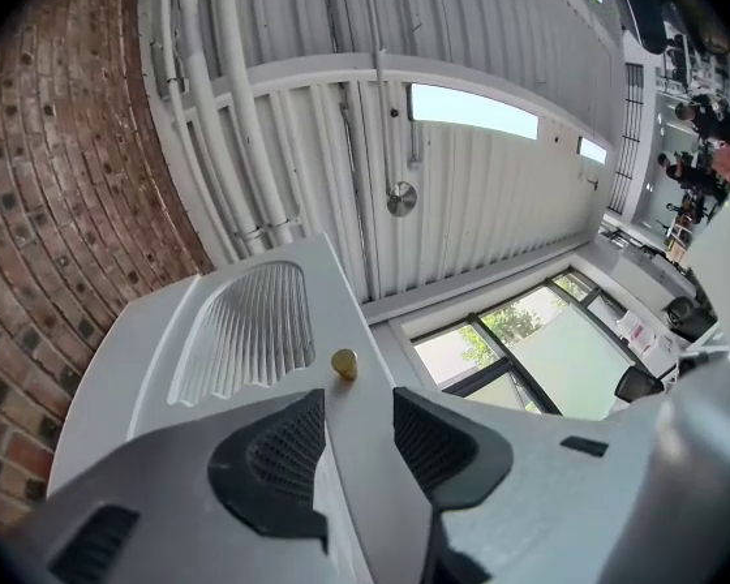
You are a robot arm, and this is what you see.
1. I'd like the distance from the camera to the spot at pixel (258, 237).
Approximately 3.0 feet
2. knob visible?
Yes
